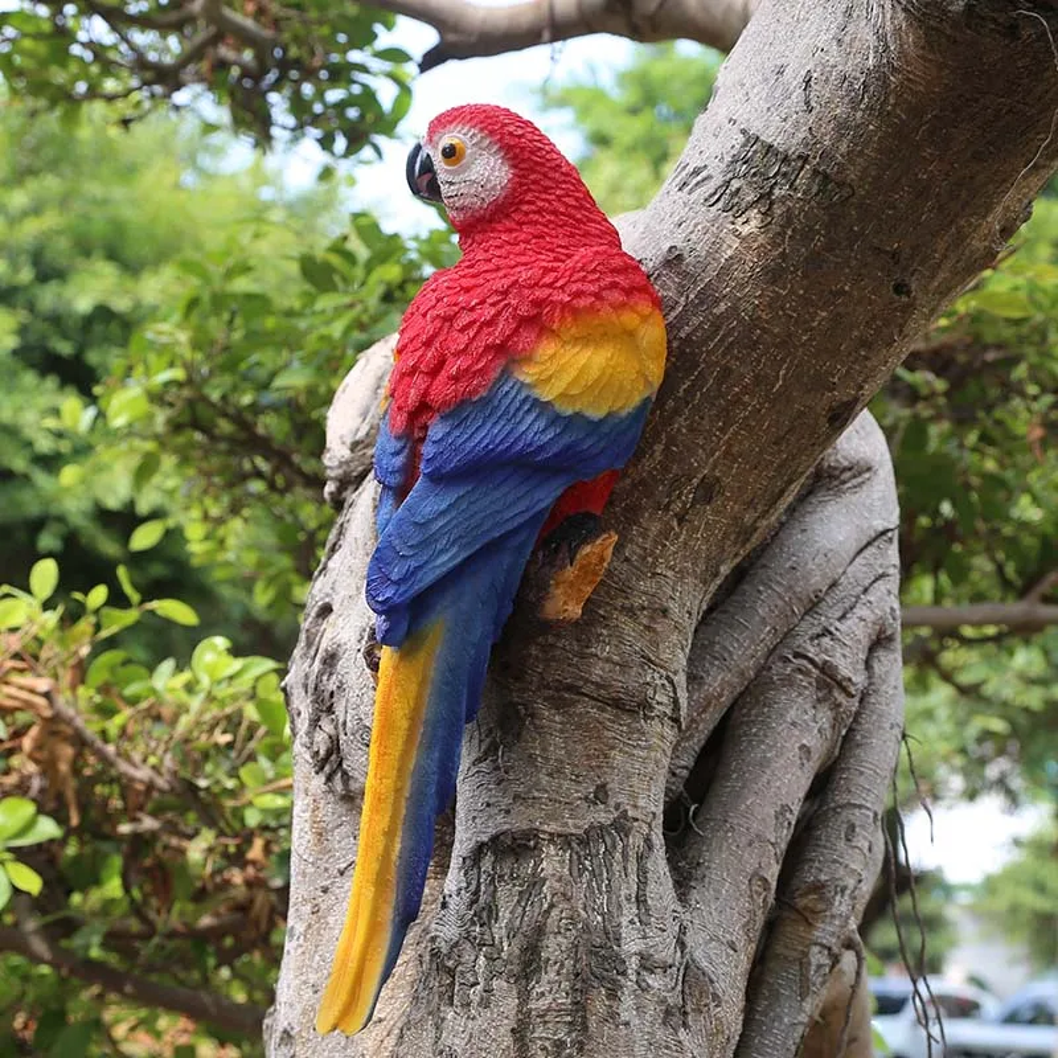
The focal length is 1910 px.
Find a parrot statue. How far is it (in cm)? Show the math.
Position in the image: (482, 482)
Opposite edges: (356, 1030), (554, 151)
Size in the image = √((554 - 356)² + (1030 - 151)²) = 901 px
Actual size ≈ 35.0 cm
Depth = focal length · actual size / size in the image = 1910 · 35.0 / 901 = 74.2 cm
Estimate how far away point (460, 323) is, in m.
0.752
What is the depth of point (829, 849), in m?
0.938
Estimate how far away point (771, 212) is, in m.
0.761
